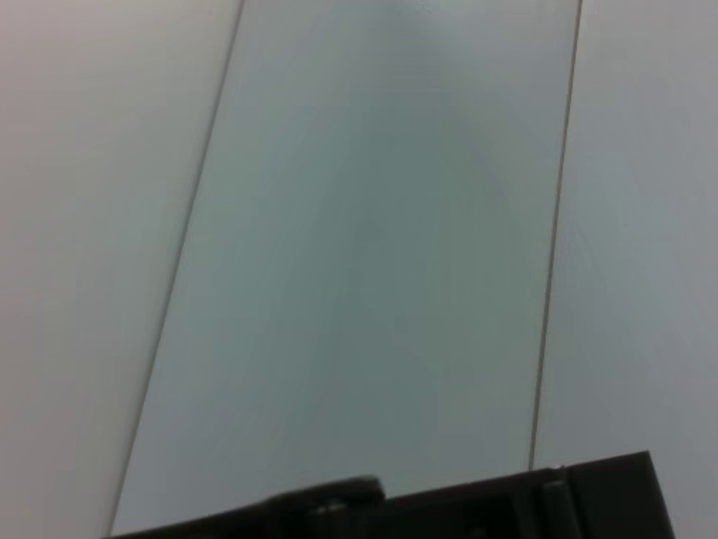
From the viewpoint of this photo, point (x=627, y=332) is 52.3 centimetres away.
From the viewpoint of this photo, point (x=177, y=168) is 88.1 centimetres away.
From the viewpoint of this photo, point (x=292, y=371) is 68.8 centimetres away.
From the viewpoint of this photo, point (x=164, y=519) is 72.1 centimetres away.
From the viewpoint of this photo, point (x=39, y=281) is 76.9 centimetres away.
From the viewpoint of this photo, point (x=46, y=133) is 79.7 centimetres away.
